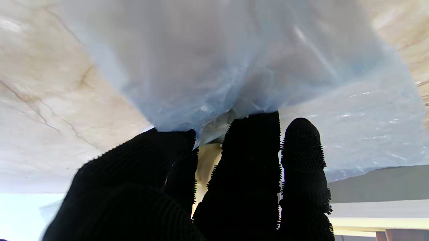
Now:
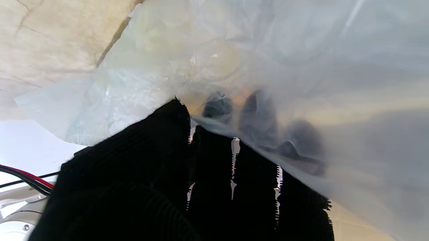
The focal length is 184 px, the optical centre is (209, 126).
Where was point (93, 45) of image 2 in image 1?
hidden
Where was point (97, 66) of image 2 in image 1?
hidden
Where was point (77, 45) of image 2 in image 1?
hidden
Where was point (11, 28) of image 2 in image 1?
[73, 152]
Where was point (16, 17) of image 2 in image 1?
[82, 149]
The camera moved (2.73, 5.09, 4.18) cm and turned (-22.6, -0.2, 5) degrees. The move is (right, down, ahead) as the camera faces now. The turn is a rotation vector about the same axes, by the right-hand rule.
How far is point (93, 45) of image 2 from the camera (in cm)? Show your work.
In image 1: hidden, so can't triangulate
Depth ≈ 21.4 cm
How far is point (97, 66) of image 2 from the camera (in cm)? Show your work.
In image 1: hidden, so can't triangulate
Depth ≈ 26.6 cm
